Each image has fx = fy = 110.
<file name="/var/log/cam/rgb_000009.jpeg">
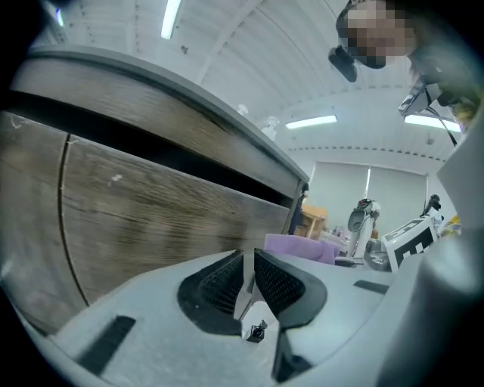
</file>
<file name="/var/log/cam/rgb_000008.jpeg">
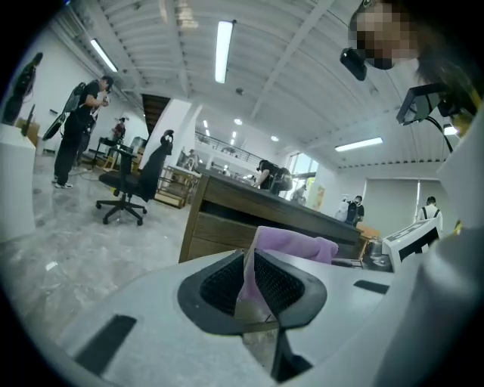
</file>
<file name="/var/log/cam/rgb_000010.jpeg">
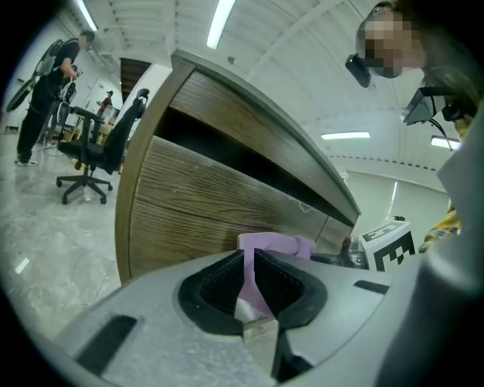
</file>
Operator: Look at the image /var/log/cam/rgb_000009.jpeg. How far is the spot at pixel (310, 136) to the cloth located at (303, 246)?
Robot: roughly 3.83 m
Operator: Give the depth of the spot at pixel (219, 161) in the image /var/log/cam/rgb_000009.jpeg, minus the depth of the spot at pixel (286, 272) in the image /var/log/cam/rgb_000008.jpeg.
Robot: 0.07 m
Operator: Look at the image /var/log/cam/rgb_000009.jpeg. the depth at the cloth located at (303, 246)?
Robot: roughly 0.14 m
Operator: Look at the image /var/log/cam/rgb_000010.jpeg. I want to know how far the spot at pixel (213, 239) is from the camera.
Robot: roughly 0.14 m
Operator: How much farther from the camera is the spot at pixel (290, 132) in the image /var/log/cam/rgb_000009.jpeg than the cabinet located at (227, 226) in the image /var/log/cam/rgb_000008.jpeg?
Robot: 2.95 m
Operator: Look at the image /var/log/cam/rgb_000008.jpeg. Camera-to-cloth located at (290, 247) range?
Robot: roughly 0.14 m
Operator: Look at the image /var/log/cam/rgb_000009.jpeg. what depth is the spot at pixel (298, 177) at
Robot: roughly 0.25 m
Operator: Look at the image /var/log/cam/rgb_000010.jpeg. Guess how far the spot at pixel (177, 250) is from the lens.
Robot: roughly 0.12 m
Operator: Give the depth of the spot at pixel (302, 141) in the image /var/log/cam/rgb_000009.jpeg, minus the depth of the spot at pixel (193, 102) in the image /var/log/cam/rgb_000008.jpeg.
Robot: 1.00 m
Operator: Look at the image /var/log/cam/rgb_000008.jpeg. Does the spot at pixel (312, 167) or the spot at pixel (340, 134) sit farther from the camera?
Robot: the spot at pixel (312, 167)
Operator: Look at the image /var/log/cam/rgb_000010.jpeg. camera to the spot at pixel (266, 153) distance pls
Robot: roughly 0.14 m
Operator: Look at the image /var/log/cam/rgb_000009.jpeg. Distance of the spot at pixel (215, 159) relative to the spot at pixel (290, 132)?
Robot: roughly 3.87 m
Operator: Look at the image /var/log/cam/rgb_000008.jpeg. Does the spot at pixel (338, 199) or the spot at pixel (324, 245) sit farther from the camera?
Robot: the spot at pixel (338, 199)
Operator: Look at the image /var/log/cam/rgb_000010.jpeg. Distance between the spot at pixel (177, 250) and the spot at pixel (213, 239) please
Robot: roughly 0.05 m
